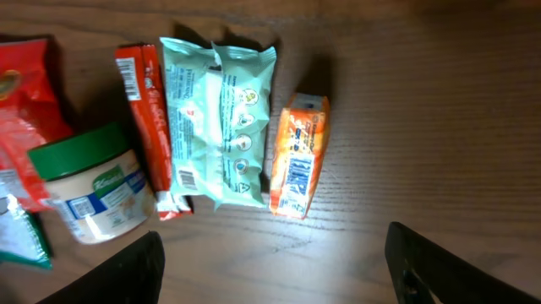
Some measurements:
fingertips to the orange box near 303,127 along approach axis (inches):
3.0
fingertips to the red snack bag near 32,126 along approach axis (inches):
5.3
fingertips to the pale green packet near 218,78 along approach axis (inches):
4.5
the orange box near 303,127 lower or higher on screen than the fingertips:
higher
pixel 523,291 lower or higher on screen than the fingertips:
lower
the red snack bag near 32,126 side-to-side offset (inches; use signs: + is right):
-7.6
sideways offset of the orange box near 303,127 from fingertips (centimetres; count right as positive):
+2.0
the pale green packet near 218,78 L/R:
left
